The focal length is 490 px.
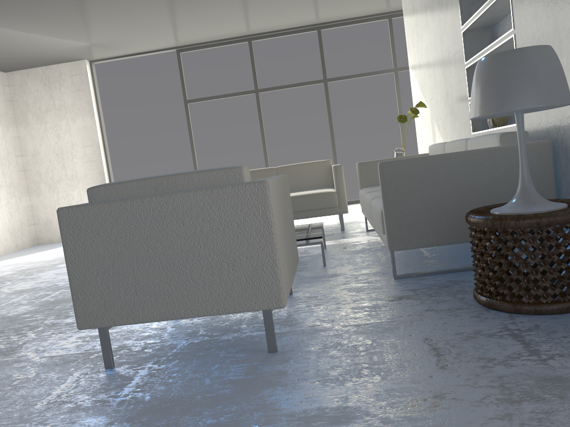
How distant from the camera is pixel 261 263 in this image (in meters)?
1.66

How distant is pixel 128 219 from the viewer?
1681 mm

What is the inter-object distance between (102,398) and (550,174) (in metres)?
2.11

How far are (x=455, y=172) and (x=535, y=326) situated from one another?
0.92 m

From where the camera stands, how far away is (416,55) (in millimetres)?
5230

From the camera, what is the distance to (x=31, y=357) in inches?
79.5

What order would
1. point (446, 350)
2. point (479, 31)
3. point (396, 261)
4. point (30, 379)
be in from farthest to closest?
point (479, 31)
point (396, 261)
point (30, 379)
point (446, 350)

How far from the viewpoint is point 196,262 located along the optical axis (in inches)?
65.9

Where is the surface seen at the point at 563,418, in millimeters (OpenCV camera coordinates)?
(609, 449, 1081)

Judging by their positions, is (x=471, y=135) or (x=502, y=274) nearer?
(x=502, y=274)

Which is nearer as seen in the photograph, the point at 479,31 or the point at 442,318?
the point at 442,318

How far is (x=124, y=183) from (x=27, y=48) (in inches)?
212

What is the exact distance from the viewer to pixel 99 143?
699cm

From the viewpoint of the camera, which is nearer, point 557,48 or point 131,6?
point 557,48

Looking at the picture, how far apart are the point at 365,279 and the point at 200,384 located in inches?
48.8

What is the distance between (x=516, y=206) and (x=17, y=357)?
2070mm

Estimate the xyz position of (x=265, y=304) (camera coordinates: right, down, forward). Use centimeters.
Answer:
(-6, 31, 167)

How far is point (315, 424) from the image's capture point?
1.20 m

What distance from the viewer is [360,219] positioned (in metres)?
5.10

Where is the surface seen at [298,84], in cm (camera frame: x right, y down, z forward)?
(18, -179, 683)

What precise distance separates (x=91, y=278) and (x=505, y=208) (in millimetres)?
1530

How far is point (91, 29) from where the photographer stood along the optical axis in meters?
5.67

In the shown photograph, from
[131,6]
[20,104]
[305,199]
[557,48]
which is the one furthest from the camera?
[20,104]
